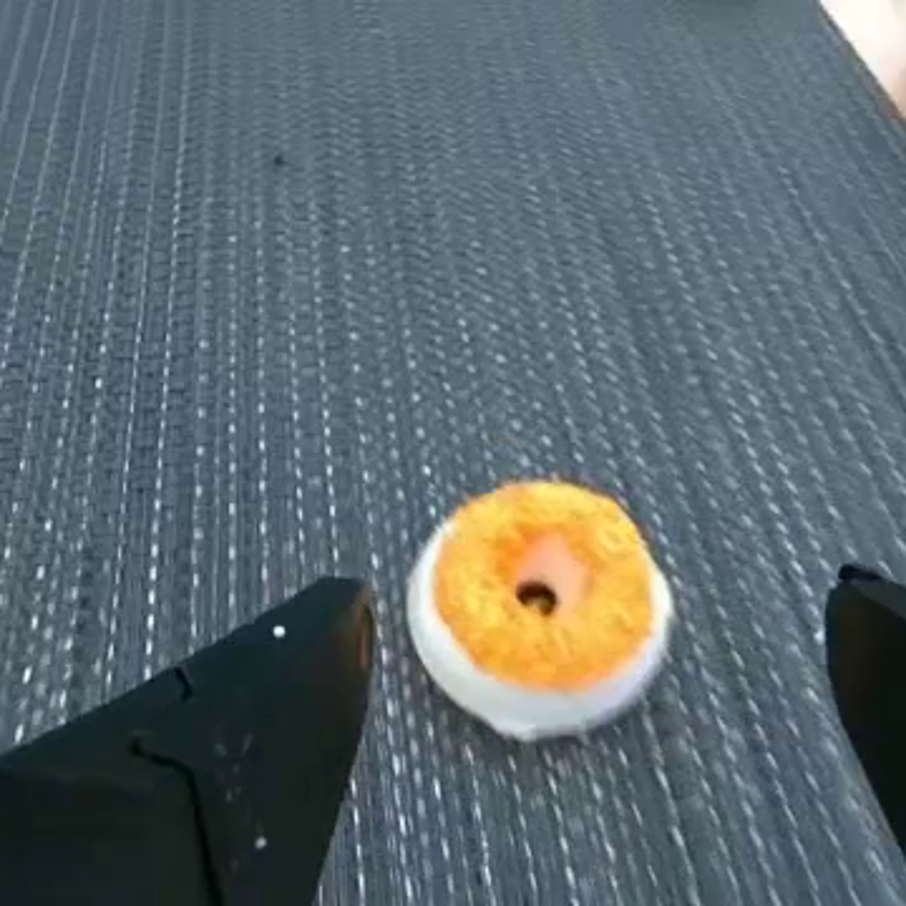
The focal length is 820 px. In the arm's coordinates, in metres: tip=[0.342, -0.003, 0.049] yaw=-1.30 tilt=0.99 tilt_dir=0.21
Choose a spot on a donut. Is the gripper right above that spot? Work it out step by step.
Donut: pixel (542, 600)
Going straight down, the gripper lands at: (558, 701)
Error right in the picture ≈ -0.002 m
Error up in the picture ≈ 0.019 m
Picture right, in the arm's axes = (cos(yaw), sin(yaw)) = (cos(-1.30), sin(-1.30)) = (0.267, -0.964)
Picture up, in the arm's axes = (-sin(yaw), cos(yaw)) = (0.964, 0.267)
Move = error right × picture right + error up × picture up = -0.002 × (0.267, -0.964) + 0.019 × (0.964, 0.267) = (0.018, 0.007) m
Target = tip + move = (0.342, -0.003) + (0.018, 0.007) = (0.360, 0.004) m
Length of the move = √(0.018² + 0.007²) = 0.019 m
Lined up (within 0.02 m)? 0.019 < 0.02, so yes
